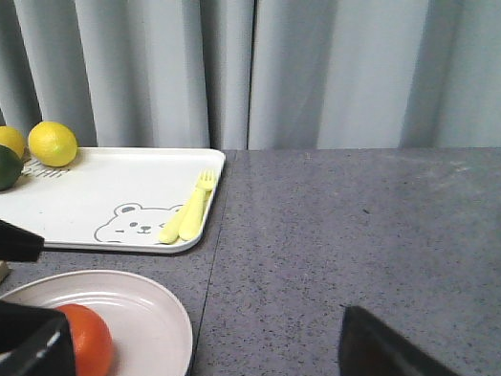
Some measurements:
Suppose you drive the end effector forward by 450 millimeters. Would you still come up short of the plate near (146, 320)? Return JSON.
=> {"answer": false}
Can you see if the plate near (146, 320) is left of the fingertips? Return JSON.
=> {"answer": true}
